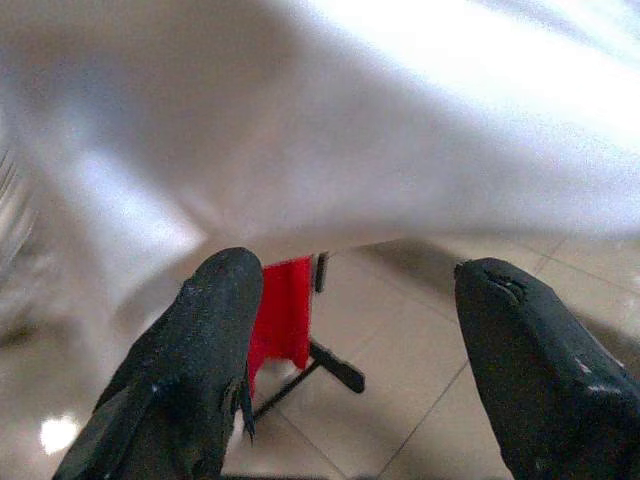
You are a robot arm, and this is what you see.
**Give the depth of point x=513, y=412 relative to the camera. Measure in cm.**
about 7.3 cm

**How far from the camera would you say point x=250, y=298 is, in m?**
about 0.093 m

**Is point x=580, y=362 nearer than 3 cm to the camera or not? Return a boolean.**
false

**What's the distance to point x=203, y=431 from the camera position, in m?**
about 0.064 m

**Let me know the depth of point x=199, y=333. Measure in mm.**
about 65 mm

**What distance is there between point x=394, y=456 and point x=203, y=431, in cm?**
about 92.3 cm

